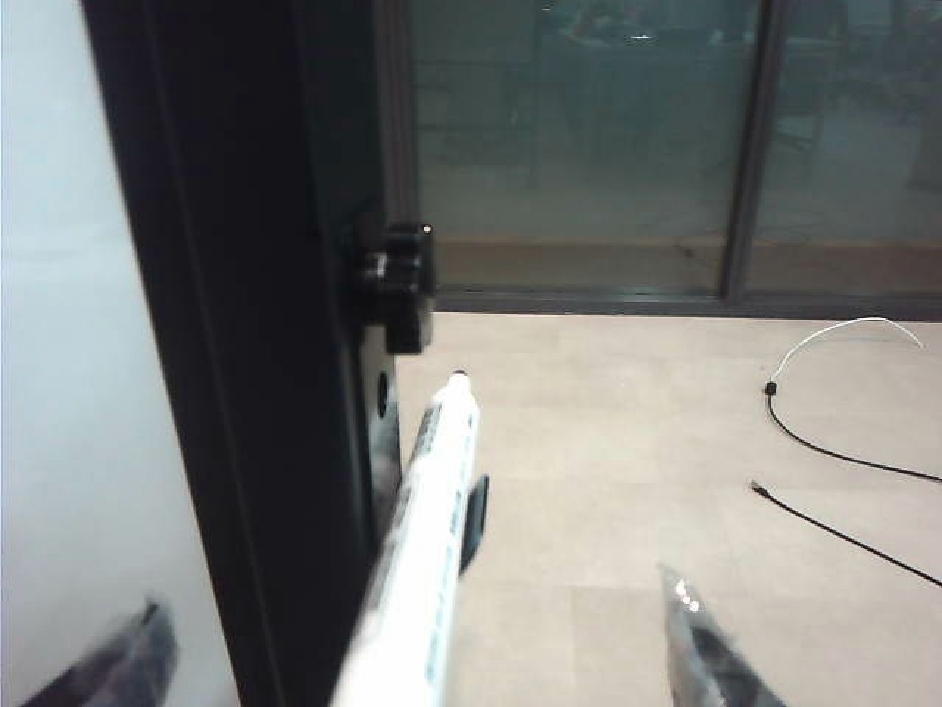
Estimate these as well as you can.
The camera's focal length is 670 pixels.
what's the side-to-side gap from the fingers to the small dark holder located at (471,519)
Right by 0.007 m

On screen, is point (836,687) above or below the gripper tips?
Below

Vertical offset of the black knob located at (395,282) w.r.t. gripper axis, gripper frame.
Up by 0.035 m

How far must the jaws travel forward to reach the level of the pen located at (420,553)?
0.021 m

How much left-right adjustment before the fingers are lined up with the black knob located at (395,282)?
Left by 0.005 m

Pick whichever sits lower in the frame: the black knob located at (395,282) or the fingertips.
The fingertips

